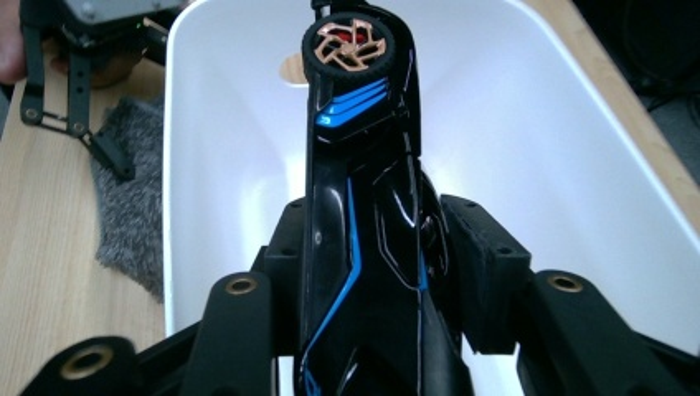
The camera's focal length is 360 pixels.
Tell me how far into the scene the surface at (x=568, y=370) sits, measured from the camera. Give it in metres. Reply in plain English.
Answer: The surface at (x=568, y=370) has a depth from the camera of 0.053 metres.
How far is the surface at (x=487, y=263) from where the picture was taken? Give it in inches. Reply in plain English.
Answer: The surface at (x=487, y=263) is at a depth of 2.8 inches.
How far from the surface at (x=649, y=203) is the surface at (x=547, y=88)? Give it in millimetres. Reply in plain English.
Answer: As the crow flies, the surface at (x=547, y=88) to the surface at (x=649, y=203) is 75 millimetres.
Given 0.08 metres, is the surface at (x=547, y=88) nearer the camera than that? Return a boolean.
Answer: False
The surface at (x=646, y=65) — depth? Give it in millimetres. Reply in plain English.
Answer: The surface at (x=646, y=65) lies at roughly 1380 millimetres from the camera.
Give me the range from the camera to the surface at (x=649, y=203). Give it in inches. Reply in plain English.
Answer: The distance from the camera to the surface at (x=649, y=203) is 5.9 inches.
